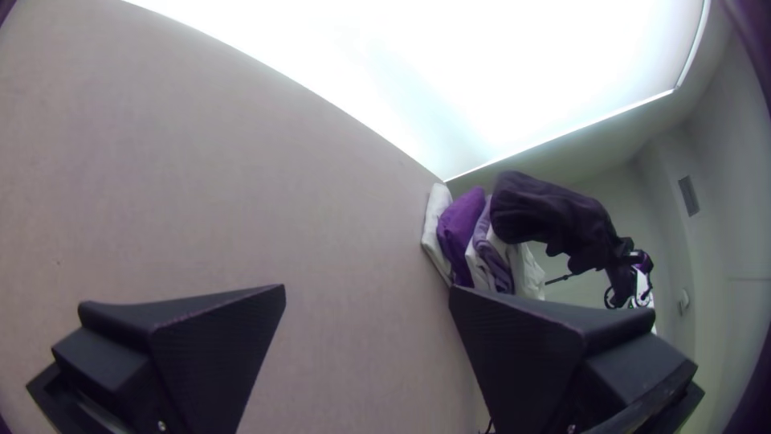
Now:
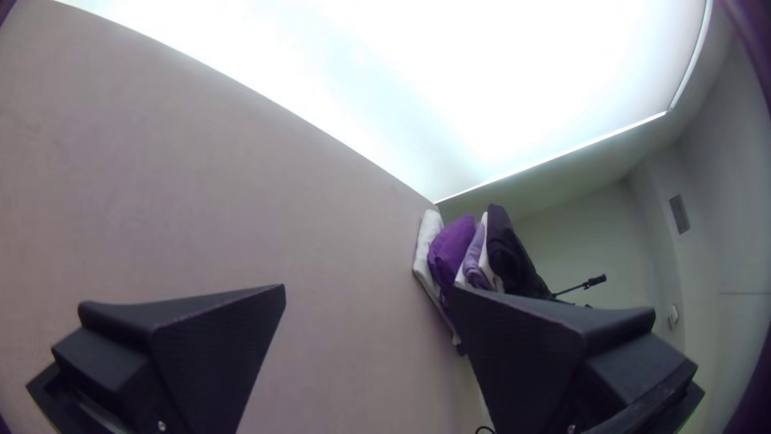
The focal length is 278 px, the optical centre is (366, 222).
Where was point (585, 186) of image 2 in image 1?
[592, 166]
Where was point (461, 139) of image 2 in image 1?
[467, 114]
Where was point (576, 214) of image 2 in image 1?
[584, 195]
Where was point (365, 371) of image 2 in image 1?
[372, 349]
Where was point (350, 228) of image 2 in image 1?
[353, 196]
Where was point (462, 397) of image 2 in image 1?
[474, 380]
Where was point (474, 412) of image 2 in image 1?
hidden
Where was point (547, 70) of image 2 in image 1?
[551, 42]
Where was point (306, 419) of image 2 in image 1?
[305, 401]
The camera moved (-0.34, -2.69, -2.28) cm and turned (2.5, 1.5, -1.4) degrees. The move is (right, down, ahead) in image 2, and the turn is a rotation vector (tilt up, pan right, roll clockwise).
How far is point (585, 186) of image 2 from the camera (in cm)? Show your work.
Match in image 1: (592, 166)
Lens distortion: too large to triangulate
Depth by eye ≈ 130.7 cm
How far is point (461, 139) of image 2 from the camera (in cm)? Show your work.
Match in image 1: (467, 114)
Lens distortion: too large to triangulate
Depth by eye ≈ 74.1 cm
